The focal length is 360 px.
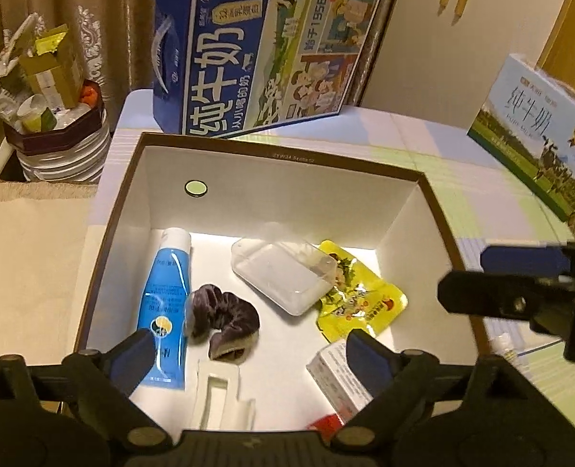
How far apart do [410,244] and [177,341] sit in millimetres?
219

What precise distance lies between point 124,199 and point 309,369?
0.194 metres

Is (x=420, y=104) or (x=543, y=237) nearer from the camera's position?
(x=543, y=237)

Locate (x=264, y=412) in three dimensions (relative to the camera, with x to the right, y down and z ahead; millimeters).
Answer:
(-16, 138, 251)

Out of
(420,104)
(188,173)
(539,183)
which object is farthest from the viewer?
(420,104)

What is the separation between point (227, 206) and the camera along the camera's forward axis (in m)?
0.317

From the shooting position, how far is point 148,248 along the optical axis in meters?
0.314

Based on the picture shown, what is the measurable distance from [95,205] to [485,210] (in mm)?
535

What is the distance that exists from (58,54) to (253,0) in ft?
2.113

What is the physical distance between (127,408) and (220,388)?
187 millimetres

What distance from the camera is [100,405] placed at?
0.061 meters

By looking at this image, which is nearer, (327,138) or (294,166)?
(294,166)

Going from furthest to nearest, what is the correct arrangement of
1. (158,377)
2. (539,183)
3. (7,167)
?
(7,167)
(539,183)
(158,377)

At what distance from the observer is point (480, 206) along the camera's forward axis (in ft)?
1.632

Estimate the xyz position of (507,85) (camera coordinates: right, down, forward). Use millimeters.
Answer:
(414, -275, 528)

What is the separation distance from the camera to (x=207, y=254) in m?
0.330

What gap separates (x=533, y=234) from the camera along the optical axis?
1.616ft

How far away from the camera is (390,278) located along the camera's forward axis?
0.343m

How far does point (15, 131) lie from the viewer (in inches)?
27.56

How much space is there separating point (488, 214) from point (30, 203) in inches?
35.08

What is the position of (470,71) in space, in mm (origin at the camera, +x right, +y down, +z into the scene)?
(500, -435, 796)

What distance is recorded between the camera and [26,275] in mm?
538

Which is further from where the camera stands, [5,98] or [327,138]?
[5,98]
